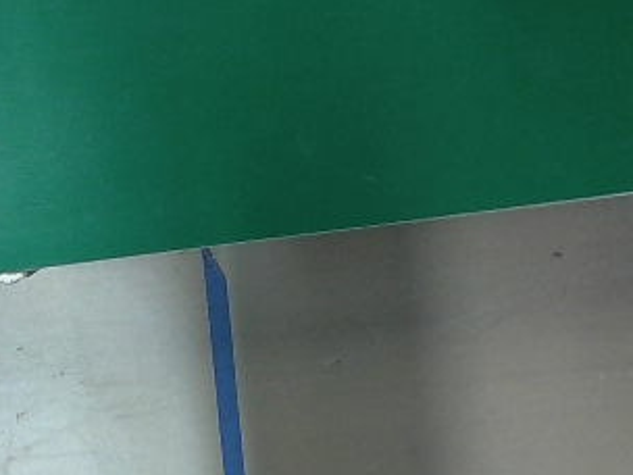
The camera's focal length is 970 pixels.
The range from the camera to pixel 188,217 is 377 millimetres.
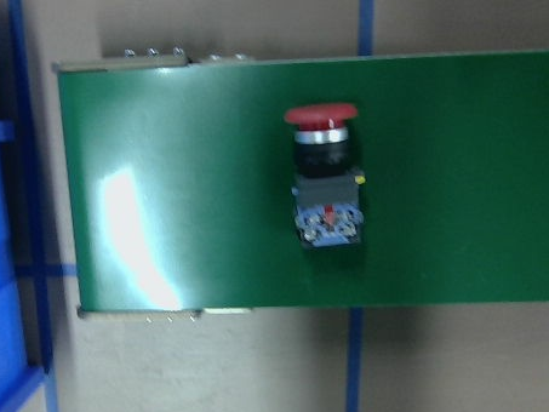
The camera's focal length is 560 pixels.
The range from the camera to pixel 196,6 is 387 millimetres.
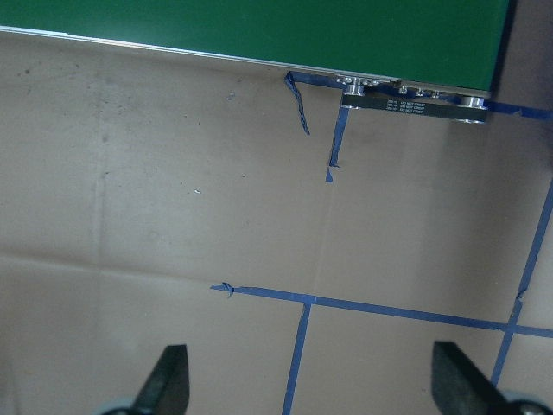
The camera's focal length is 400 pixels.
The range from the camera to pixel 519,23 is 394 millimetres.
